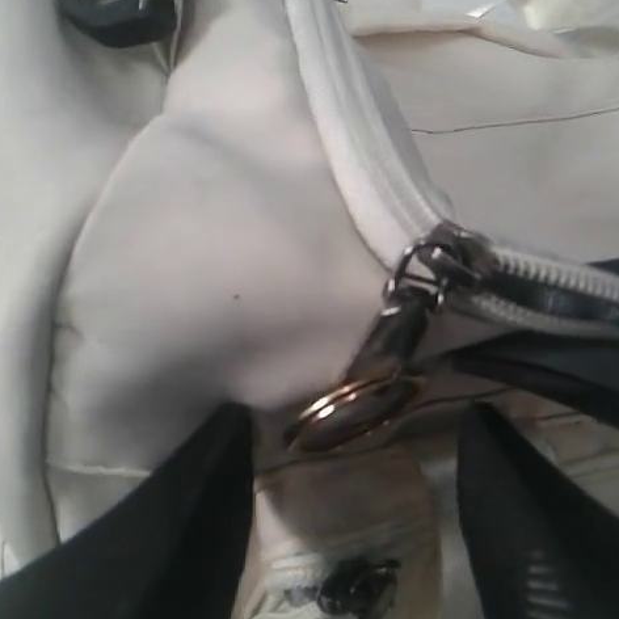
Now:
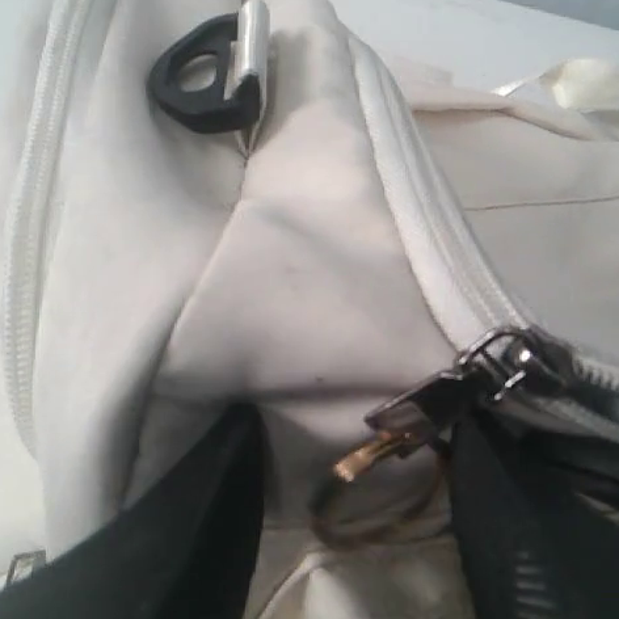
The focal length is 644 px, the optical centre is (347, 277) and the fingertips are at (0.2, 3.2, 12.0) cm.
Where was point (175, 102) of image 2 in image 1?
[83, 15]
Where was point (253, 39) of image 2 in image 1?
out of view
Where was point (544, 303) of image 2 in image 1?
[505, 219]
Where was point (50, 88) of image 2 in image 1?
out of view
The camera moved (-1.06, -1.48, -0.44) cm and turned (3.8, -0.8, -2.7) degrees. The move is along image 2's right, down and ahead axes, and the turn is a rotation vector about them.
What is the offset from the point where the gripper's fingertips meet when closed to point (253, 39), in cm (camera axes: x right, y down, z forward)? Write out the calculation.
Same point in image 1: out of view, so can't triangulate
Depth by eye ≈ 15.4 cm
Right of the camera = (x − centre x) × depth ÷ focal length = (253 − 347) × 15.4 ÷ 644 = -2.2 cm
Down from the camera = (y − centre y) × depth ÷ focal length = (39 − 277) × 15.4 ÷ 644 = -5.7 cm
From the fingertips = (right, down, depth) − fingertips = (-2.2, -5.7, 15.4) − (0.2, 3.2, 12.0) = (-2.4, -8.9, 3.4) cm
Would the fingertips close on that exact spot? no
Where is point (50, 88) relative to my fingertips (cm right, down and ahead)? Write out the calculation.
Same point in image 1: out of view, so can't triangulate
Depth by eye ≈ 14.9 cm
Right of the camera = (x − centre x) × depth ÷ focal length = (50 − 347) × 14.9 ÷ 644 = -6.9 cm
Down from the camera = (y − centre y) × depth ÷ focal length = (88 − 277) × 14.9 ÷ 644 = -4.4 cm
From the fingertips = (right, down, depth) − fingertips = (-6.9, -4.4, 14.9) − (0.2, 3.2, 12.0) = (-7.1, -7.6, 2.9) cm
Would the fingertips close on that exact spot? no
